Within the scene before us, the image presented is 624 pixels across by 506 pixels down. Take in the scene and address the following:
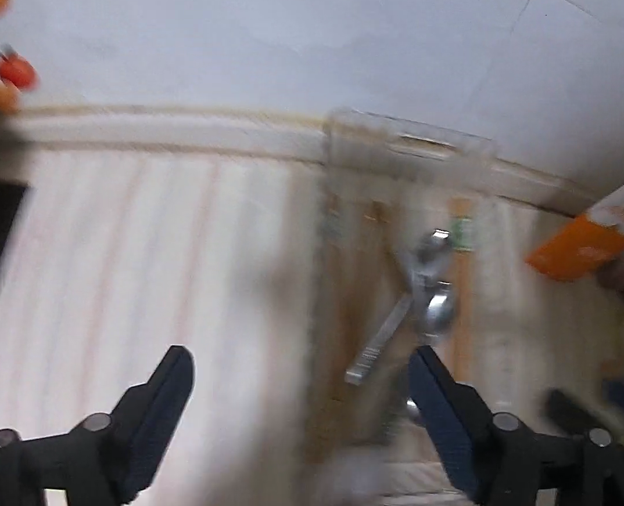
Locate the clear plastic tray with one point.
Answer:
[406, 140]

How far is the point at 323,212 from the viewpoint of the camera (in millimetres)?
321

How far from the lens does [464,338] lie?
11.31 inches

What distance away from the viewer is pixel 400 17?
195 millimetres

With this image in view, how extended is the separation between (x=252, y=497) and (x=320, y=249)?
8.44 inches

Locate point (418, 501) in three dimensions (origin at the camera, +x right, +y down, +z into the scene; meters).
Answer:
(0.090, 0.204, 0.233)

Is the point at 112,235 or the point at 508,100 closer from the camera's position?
the point at 508,100

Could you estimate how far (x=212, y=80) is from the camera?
0.877 ft

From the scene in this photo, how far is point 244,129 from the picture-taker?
30.9 centimetres

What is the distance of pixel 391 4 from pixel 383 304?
23.0 cm

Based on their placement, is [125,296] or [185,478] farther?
[125,296]

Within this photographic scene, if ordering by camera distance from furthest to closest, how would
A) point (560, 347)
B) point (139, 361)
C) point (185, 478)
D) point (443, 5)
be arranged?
point (560, 347), point (139, 361), point (185, 478), point (443, 5)

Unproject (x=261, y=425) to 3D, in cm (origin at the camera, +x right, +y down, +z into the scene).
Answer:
(-3.8, 13.2, 25.0)

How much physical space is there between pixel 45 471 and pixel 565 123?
381 mm

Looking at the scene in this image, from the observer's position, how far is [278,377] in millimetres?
266

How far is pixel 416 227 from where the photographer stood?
321mm

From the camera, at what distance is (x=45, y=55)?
0.22 meters

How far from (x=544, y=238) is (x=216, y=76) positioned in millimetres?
366
